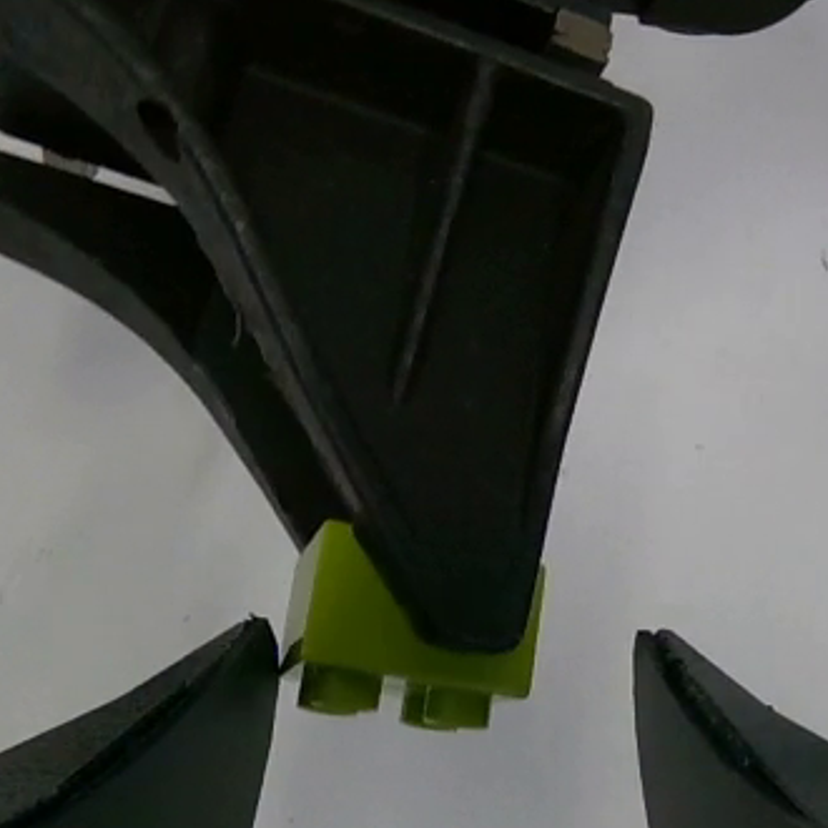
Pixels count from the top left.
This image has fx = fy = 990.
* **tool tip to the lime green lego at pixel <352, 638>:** 2.4 cm.
